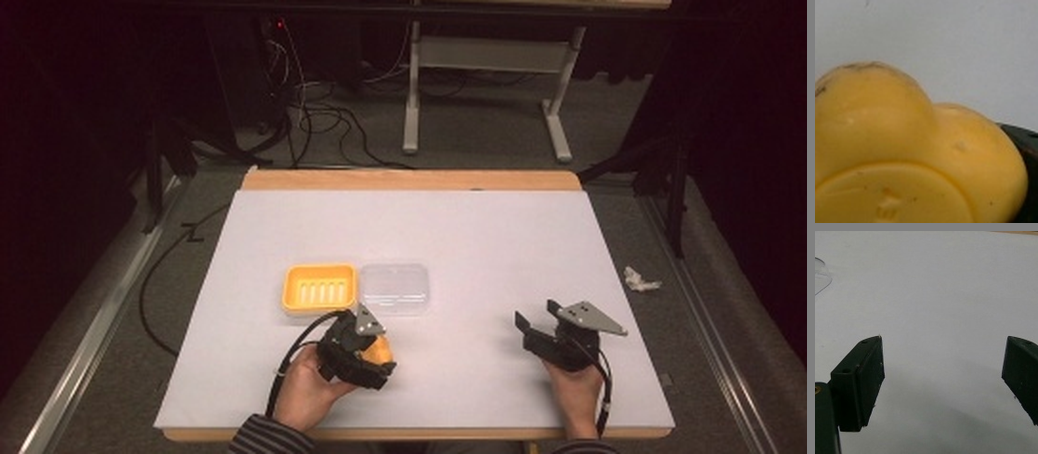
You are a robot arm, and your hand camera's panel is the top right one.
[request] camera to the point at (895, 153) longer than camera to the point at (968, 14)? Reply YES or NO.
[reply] NO.
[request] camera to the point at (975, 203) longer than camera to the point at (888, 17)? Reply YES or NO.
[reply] NO.
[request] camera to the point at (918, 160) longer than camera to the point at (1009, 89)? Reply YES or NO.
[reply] NO.
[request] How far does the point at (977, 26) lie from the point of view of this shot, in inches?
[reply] 6.5 inches.
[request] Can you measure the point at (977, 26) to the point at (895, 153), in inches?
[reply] 4.4 inches.
